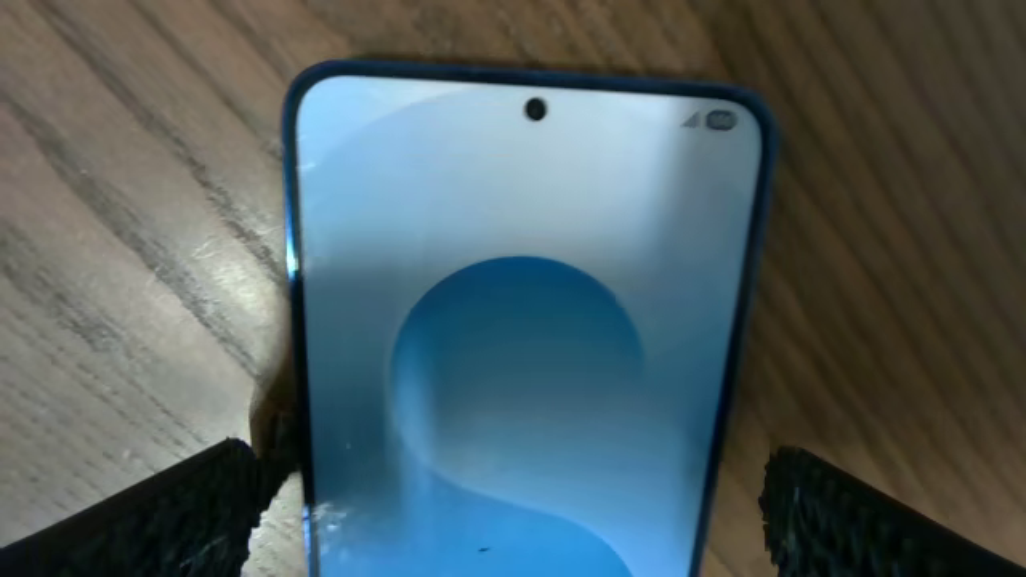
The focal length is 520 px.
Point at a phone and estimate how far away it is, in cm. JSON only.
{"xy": [525, 207], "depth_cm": 8.4}
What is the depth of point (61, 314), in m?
0.090
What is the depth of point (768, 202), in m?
0.092
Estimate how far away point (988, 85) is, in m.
0.089
